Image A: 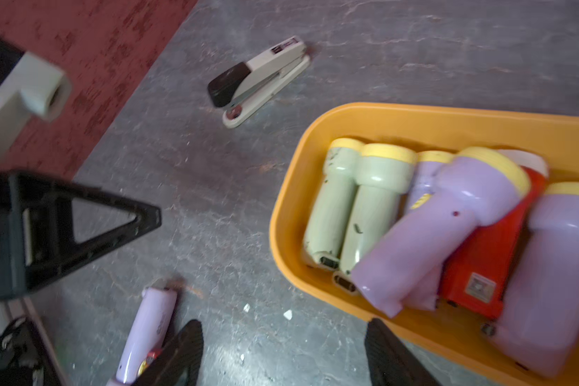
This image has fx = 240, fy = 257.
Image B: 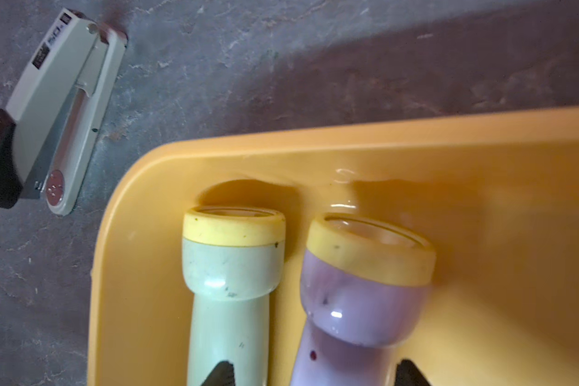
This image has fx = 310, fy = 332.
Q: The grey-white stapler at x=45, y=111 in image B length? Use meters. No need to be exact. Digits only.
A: 0.14
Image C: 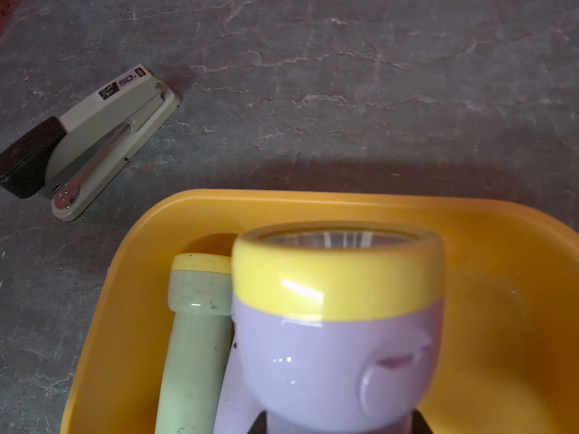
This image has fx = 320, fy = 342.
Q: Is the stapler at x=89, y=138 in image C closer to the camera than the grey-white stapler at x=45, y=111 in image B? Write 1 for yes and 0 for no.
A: 0
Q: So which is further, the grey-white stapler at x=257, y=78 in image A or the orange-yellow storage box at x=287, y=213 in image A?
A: grey-white stapler
